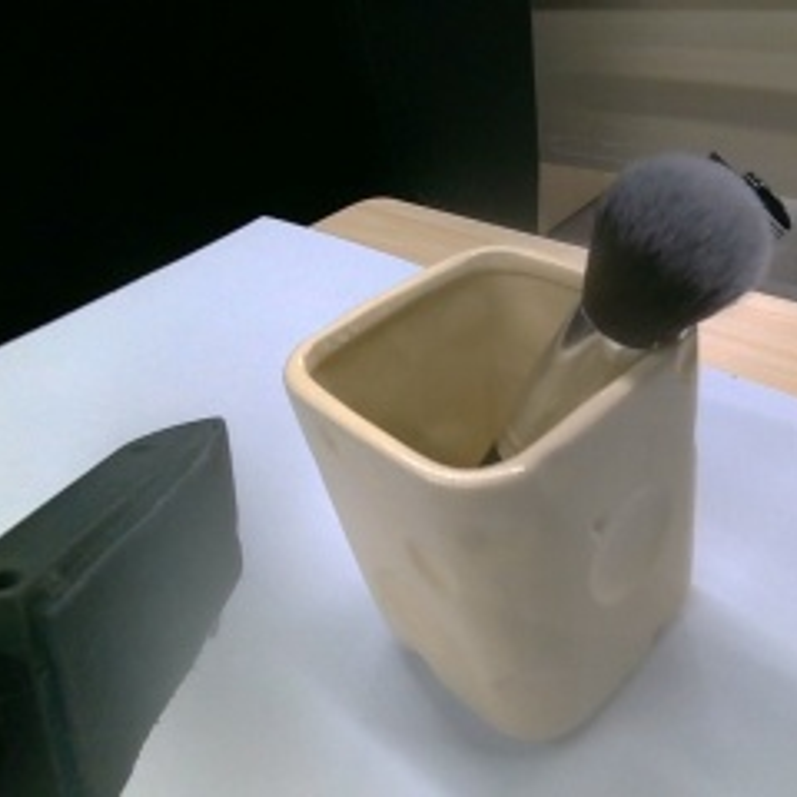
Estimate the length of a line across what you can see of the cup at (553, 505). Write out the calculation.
True size ~ 12.8 cm
Opposite edges: (434, 266), (634, 667)
Size in the image = sqrt((634 - 434)**2 + (667 - 266)**2) = 448 px
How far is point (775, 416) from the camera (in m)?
0.295
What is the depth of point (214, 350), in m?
0.403
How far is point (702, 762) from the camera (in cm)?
19.3
